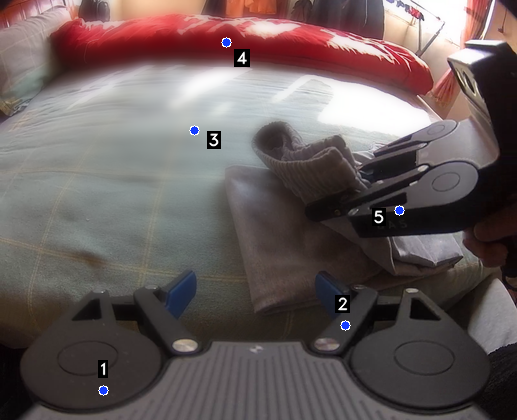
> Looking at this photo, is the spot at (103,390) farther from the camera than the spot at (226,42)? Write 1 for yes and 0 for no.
0
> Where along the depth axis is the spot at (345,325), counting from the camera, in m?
0.069
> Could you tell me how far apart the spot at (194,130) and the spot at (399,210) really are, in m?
0.370
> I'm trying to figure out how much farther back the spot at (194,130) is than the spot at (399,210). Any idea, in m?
0.281
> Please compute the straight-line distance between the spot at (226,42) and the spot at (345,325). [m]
0.914
